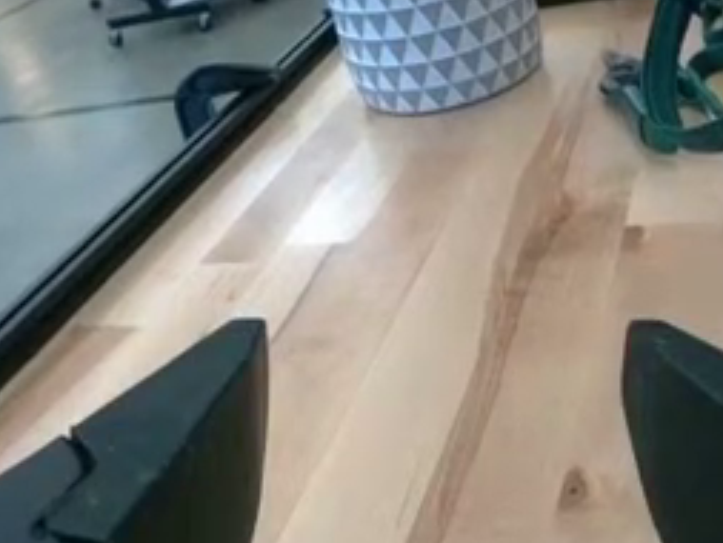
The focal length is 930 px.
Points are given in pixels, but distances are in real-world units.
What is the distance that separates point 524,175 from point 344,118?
171 mm

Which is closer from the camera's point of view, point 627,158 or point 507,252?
point 507,252

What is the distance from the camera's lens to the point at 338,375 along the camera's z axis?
0.373 metres

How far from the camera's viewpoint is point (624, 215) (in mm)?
414

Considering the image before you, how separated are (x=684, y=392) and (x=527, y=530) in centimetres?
20.3

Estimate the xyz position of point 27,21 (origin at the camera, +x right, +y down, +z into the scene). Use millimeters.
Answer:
(-1942, -1454, 5276)

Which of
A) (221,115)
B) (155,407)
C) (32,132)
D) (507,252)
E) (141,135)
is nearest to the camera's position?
(155,407)

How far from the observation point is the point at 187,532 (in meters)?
0.076

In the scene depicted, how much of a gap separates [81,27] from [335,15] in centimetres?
482.2

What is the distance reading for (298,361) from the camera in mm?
389

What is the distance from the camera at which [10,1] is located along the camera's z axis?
5583mm

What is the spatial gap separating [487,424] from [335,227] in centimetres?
18.0

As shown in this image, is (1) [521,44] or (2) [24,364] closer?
(2) [24,364]

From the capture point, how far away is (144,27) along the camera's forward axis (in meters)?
4.701

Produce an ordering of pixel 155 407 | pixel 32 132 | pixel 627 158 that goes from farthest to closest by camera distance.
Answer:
pixel 32 132
pixel 627 158
pixel 155 407

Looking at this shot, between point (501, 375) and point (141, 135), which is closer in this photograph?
point (501, 375)

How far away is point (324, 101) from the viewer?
2.102ft

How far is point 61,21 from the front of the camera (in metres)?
5.117

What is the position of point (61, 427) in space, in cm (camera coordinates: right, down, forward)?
(-12.6, 6.5, 39.5)

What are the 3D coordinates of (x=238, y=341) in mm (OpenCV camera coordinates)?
(-13, 7, 99)

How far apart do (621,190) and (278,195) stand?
0.196 metres

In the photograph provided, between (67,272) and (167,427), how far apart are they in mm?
433

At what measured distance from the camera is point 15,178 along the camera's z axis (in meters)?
3.301
